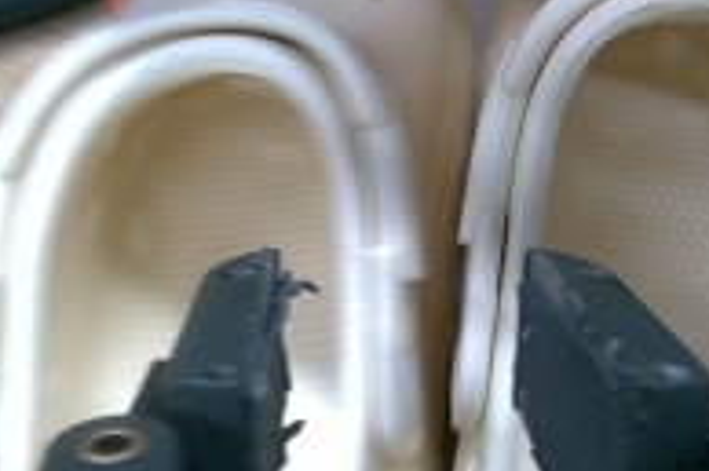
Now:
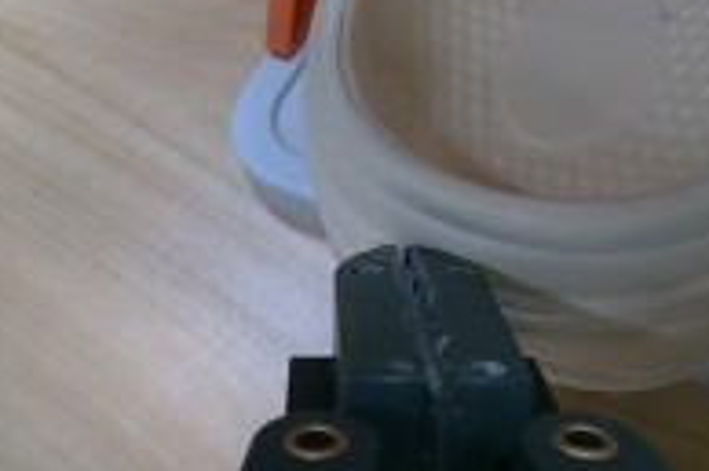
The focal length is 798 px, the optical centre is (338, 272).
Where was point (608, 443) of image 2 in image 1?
on the gripper
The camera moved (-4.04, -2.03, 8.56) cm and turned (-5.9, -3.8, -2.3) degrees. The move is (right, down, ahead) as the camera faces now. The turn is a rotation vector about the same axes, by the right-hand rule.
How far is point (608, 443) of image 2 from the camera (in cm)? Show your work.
In image 1: it moves with the camera, so can't triangulate
Estimated depth: about 7.1 cm
